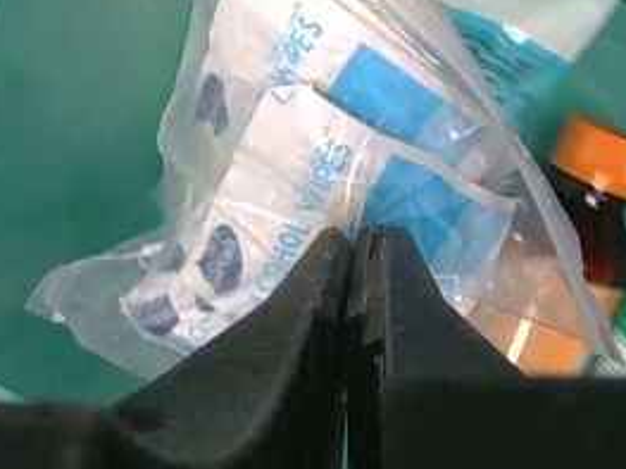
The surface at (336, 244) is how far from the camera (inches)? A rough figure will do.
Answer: 5 in
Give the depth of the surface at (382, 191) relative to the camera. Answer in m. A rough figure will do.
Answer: 0.15 m
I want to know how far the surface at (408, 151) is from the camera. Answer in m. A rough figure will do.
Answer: 0.15 m
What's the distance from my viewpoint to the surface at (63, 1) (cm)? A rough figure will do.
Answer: 24 cm
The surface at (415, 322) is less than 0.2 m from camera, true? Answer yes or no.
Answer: yes
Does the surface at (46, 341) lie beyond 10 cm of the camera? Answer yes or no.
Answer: yes
